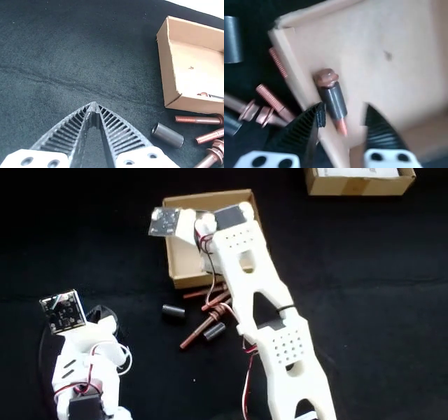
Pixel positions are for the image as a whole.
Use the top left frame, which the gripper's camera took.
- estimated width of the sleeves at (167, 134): 1.5 cm
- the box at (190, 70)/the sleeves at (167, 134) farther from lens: The box
